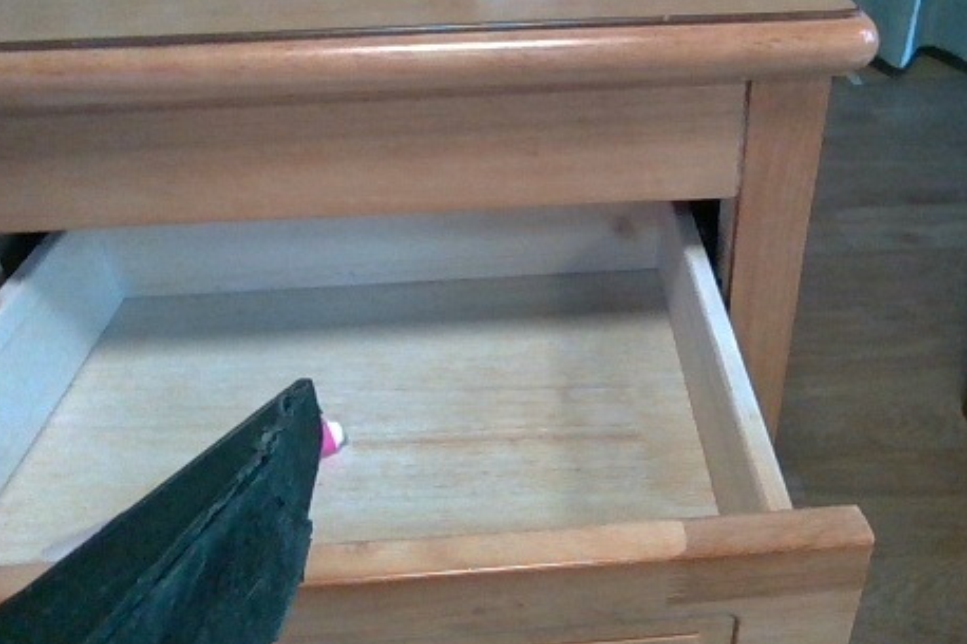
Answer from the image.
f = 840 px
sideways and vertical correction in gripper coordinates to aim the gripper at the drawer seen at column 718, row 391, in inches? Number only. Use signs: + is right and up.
2.0, -7.2
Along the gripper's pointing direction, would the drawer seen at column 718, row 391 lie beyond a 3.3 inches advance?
Yep.
